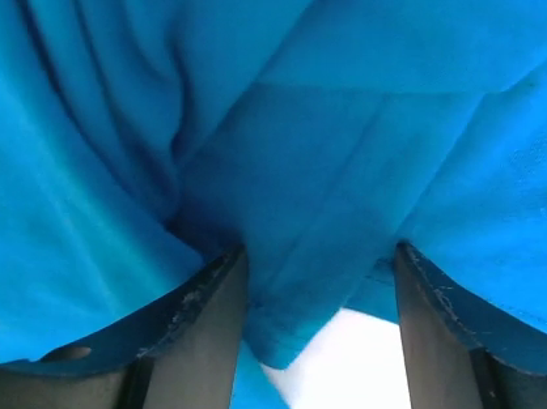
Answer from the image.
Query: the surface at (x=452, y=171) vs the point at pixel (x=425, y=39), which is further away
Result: The surface at (x=452, y=171).
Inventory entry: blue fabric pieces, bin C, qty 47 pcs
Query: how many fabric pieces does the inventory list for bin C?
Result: 47 pcs
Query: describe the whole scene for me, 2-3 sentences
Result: Blue cloth with folds and stitched hems fills most of the view. Two grey and dark gripper fingers reach in from the bottom left and bottom right, with a gap between them. A patch of bright white surface shows below the cloth between the fingers.
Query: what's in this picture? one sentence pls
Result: A close-up of bright blue fabric, folded and creased, with two gripper fingers at the bottom of the frame.
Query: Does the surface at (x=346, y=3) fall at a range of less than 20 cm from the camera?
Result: Yes.
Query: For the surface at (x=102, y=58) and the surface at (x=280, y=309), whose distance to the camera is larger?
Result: The surface at (x=280, y=309).
